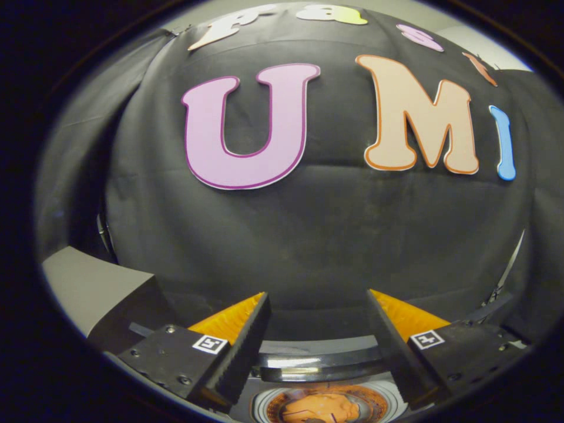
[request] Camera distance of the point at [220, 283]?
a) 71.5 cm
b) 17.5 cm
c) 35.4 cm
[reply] c) 35.4 cm
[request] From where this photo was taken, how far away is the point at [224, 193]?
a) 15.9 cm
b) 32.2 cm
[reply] b) 32.2 cm
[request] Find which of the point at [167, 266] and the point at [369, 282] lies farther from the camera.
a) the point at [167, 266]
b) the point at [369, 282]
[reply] a) the point at [167, 266]
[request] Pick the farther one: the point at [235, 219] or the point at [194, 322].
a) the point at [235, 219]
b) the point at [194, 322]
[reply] b) the point at [194, 322]
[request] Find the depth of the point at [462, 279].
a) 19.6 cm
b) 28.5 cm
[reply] b) 28.5 cm
